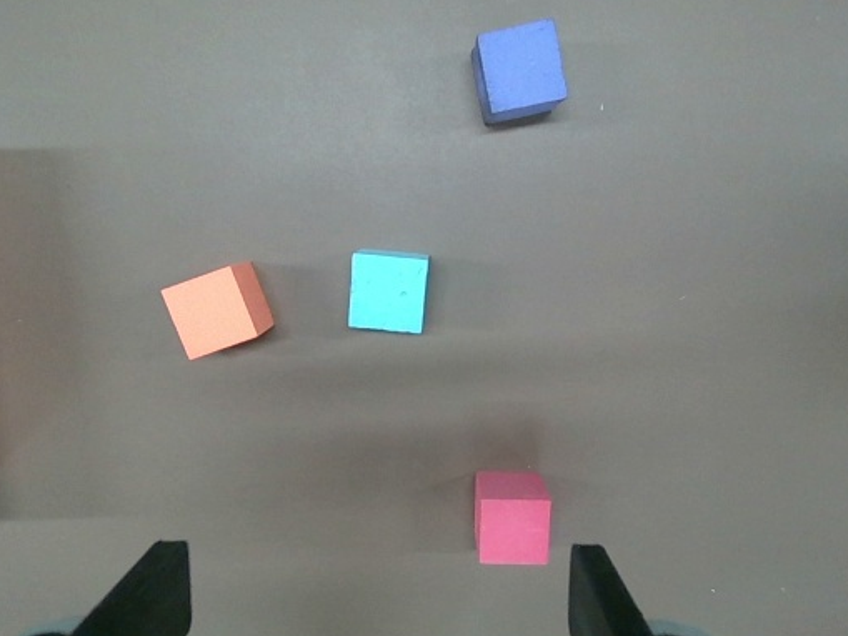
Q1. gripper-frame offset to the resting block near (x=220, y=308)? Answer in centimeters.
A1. left: 14.9 cm, up: 3.7 cm and forward: 34.6 cm

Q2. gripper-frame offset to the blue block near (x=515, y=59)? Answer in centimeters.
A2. right: 7.8 cm, up: 22.4 cm and forward: 33.3 cm

